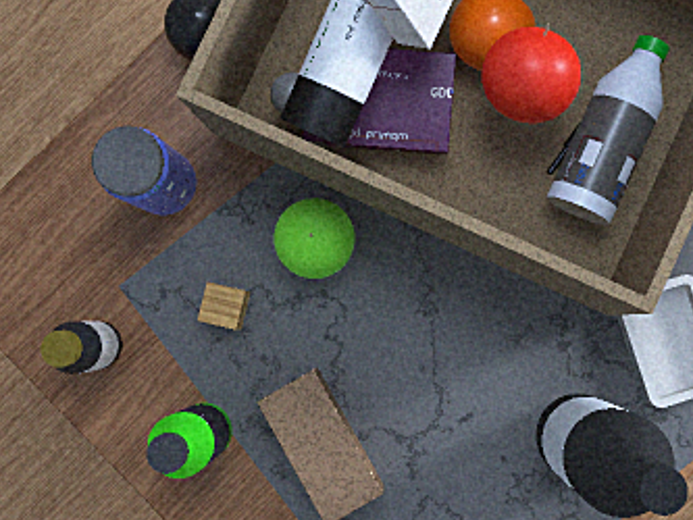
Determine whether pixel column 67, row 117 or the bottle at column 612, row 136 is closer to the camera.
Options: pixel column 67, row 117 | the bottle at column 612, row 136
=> the bottle at column 612, row 136
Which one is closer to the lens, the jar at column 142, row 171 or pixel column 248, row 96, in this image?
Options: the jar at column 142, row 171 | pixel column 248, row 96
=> the jar at column 142, row 171
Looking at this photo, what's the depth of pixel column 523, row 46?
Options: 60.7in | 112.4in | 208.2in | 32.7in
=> 32.7in
